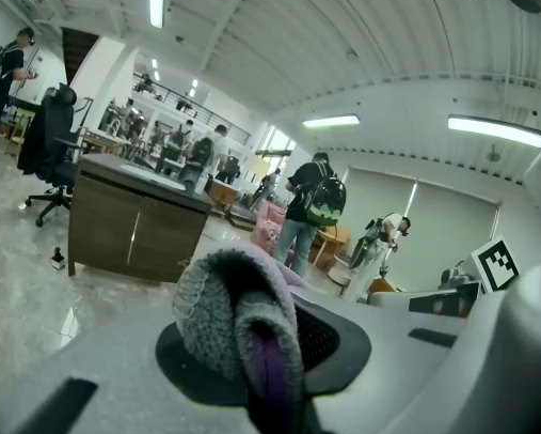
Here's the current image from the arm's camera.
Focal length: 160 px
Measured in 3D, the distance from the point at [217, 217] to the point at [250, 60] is 3.19 metres.
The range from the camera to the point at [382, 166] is 3.30 metres.
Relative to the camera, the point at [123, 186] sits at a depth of 0.63 metres.
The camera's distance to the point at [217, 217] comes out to 3.55 metres.
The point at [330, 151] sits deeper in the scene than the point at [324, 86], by 2.42 metres.
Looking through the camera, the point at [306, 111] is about 3.01 metres away.
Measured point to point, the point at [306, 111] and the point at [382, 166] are 2.13 metres apart.
